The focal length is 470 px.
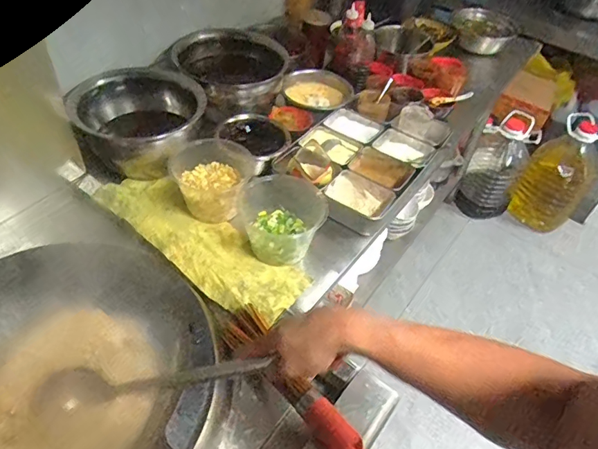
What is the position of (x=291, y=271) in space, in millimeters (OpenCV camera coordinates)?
(-15, 92, 918)

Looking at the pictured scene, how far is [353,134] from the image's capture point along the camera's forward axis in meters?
1.24

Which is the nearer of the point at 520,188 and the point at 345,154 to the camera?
the point at 345,154

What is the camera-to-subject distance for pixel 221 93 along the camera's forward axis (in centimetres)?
117.2

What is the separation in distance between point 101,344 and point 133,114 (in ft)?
1.89

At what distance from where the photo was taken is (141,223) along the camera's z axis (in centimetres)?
97.2

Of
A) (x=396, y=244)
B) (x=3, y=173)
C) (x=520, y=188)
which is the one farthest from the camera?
(x=520, y=188)

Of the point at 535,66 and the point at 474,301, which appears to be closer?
the point at 474,301

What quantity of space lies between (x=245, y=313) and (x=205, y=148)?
1.286 feet

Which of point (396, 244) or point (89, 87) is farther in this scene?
point (396, 244)

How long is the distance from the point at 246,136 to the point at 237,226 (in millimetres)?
300

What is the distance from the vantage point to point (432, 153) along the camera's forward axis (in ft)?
3.77

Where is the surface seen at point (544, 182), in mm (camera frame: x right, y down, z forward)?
(1128, -192, 2176)

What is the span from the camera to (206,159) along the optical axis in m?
1.04

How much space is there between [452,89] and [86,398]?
1190mm

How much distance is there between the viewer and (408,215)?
1.71 meters

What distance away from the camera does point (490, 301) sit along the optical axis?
1837 millimetres

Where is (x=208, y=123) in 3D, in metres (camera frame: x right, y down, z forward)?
(-0.205, -0.228, 1.073)

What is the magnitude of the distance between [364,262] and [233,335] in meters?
0.86

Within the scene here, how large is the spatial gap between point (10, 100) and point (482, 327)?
1761 millimetres

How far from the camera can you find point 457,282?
1.86m

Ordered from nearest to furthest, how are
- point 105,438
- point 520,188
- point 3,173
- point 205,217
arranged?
point 105,438 < point 205,217 < point 3,173 < point 520,188

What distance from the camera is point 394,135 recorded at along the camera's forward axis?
3.919 ft
